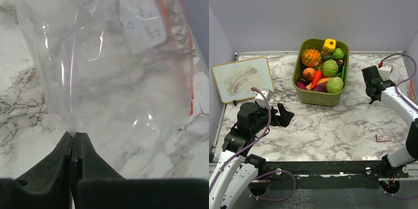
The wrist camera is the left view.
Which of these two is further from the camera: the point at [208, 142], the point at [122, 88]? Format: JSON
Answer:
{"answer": "point at [208, 142]"}
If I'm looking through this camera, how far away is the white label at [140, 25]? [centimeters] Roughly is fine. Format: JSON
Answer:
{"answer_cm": 32}
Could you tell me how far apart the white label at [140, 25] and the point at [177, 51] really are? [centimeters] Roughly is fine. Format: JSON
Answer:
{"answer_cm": 7}
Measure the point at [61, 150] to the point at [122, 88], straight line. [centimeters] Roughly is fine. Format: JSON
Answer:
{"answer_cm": 21}
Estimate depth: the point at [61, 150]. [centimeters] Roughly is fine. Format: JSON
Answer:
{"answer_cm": 11}
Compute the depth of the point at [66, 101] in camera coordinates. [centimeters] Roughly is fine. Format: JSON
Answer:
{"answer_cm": 28}
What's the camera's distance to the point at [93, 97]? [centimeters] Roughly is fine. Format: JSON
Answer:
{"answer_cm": 29}
